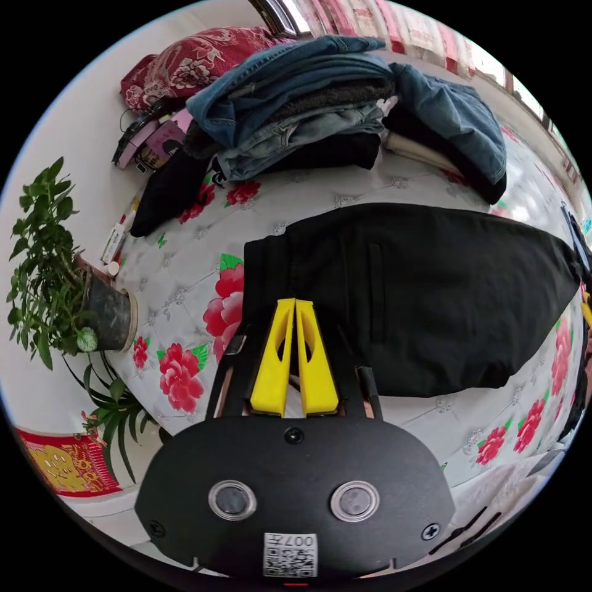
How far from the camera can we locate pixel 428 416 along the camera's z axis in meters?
0.15

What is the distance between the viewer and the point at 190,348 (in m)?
0.25

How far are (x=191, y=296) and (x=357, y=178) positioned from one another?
36.0 centimetres

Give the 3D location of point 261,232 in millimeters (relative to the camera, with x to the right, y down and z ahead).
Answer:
(-60, -108, 265)

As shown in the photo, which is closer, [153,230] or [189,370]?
[189,370]

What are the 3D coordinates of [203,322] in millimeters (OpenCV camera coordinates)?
(-155, 36, 257)

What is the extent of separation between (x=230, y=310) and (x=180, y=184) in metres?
0.34

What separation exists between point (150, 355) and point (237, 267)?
277 mm

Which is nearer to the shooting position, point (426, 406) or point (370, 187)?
point (426, 406)

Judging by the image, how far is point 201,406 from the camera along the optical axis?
0.22 m

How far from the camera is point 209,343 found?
9.71 inches

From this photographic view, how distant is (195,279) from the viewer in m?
0.28

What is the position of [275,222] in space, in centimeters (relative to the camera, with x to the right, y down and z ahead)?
(-3.7, -12.6, 26.3)

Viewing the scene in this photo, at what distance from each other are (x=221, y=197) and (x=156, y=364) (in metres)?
0.38

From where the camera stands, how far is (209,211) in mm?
315

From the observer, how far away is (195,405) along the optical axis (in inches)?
8.92

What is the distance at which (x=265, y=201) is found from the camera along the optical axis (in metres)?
0.28

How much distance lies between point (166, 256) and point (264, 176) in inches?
11.04

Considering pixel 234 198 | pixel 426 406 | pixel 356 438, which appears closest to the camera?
pixel 356 438

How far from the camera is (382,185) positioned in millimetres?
235

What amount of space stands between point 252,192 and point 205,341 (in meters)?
0.28

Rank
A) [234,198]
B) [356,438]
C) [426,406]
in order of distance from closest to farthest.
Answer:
[356,438]
[426,406]
[234,198]

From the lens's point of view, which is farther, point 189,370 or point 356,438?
point 189,370
